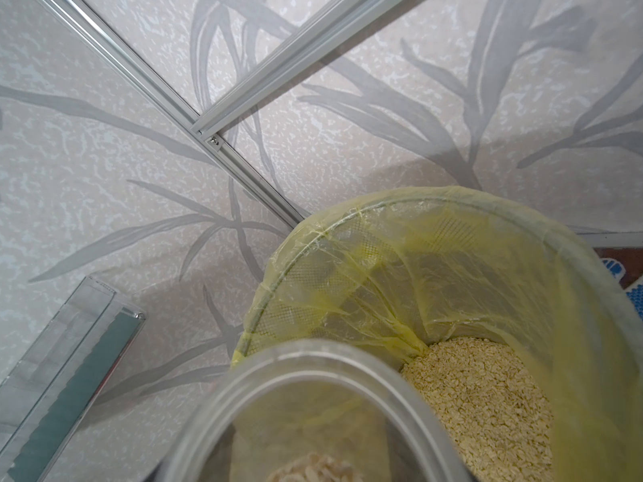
Prompt: what depth is the spot at column 527, row 414 at
(in millimeters)
Response: Roughly 312 millimetres.

Prompt: Which has the larger distance to the camera, the spot at column 512, row 211 or the spot at column 451, row 182?
Response: The spot at column 451, row 182 is further away.

Prompt: Estimate how far from the lens the spot at column 440, row 291 is. (in millimeters)
Response: The depth is 296 millimetres.

Prompt: what's the gap in depth from the spot at column 449, row 343 to the spot at column 379, row 173
(in millimeters)
Response: It's 67 millimetres deeper.

